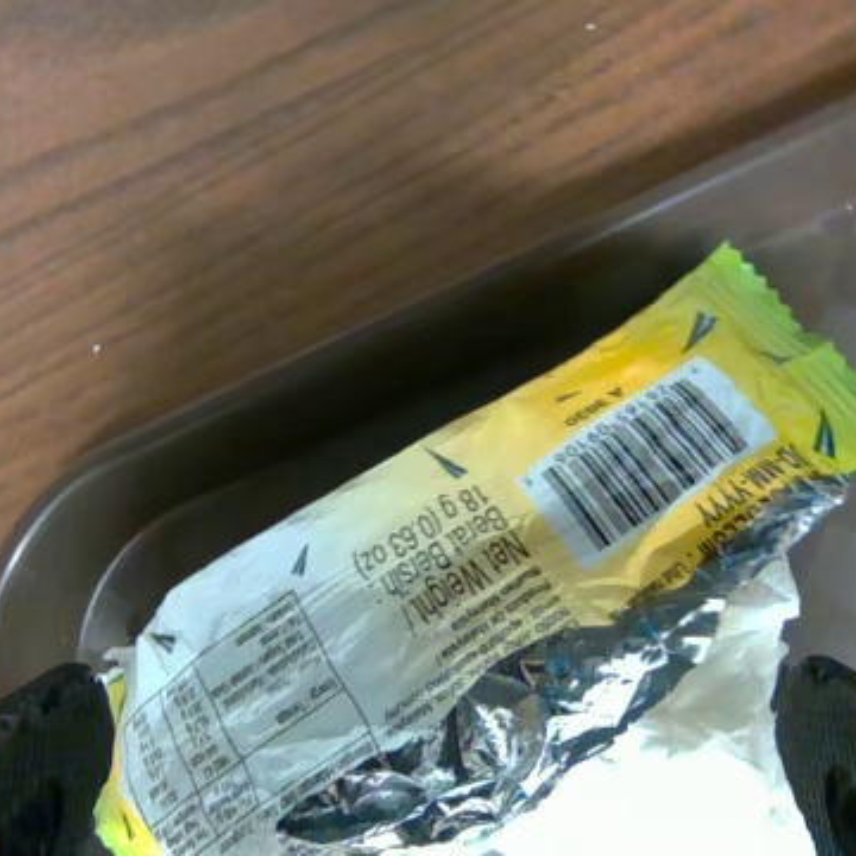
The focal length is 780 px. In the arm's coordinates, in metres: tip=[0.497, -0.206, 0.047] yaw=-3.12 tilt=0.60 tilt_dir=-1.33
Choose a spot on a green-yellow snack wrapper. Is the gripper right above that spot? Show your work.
Green-yellow snack wrapper: pixel (550, 536)
Where the gripper would land: (436, 692)
Offset right in the picture ~ 0.015 m
Offset up in the picture ~ 0.021 m
Picture right, in the arm's axes = (cos(yaw), sin(yaw)) = (cos(-3.12), sin(-3.12)) = (-1.000, -0.022)
Picture up, in the arm's axes = (-sin(yaw), cos(yaw)) = (0.022, -1.000)
Move = offset right * picture right + offset up * picture up = 0.015 * (-1.000, -0.022) + 0.021 * (0.022, -1.000) = (-0.015, -0.021) m
Goal = tip + move = (0.497, -0.206) + (-0.015, -0.021) = (0.482, -0.227) m
Distance to move = sqrt((-0.015)**2 + (-0.021)**2) = 0.026 m
Lined up (within 0.02 m)? 0.026 >= 0.02, so no
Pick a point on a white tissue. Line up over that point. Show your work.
White tissue: pixel (726, 762)
Where the gripper would land: (436, 692)
Offset right in the picture ~ 0.039 m
Offset up in the picture ~ -0.011 m
Picture right, in the arm's axes = (cos(yaw), sin(yaw)) = (cos(-3.12), sin(-3.12)) = (-1.000, -0.022)
Picture up, in the arm's axes = (-sin(yaw), cos(yaw)) = (0.022, -1.000)
Move = offset right * picture right + offset up * picture up = 0.039 * (-1.000, -0.022) + (-0.011) * (0.022, -1.000) = (-0.039, 0.010) m
Goal = tip + move = (0.497, -0.206) + (-0.039, 0.010) = (0.458, -0.196) m
Distance to move = sqrt((-0.039)**2 + 0.010**2) = 0.040 m
Already lined up (within 0.02 m)? 0.040 >= 0.02, so no
